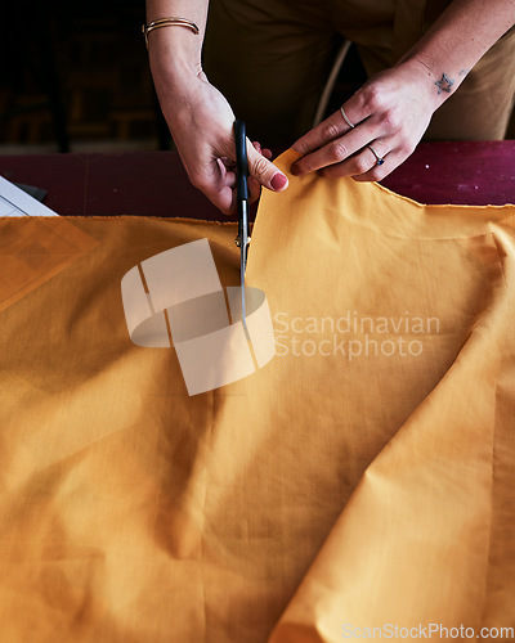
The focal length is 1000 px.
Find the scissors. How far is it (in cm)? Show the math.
Pixel: (242, 203)
Edges: (240, 121), (245, 329)
Span in the image = √((245 - 240)² + (329 - 121)²) = 208 px
Real span ≈ 20.7 cm
Distance = focal length × real span / span in the image = 1000 × 20.7 / 208 = 99.5 cm
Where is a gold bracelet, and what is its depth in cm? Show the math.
Pixel: (169, 25)
Edges: (142, 28), (195, 23)
Span in the image = √((195 - 142)² + (28 - 23)²) = 53 px
Real span ≈ 5.6 cm
Distance = focal length × real span / span in the image = 1000 × 5.6 / 53 = 105.7 cm
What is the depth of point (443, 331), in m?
0.981
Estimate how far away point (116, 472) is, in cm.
89.5
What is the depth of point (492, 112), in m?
1.260
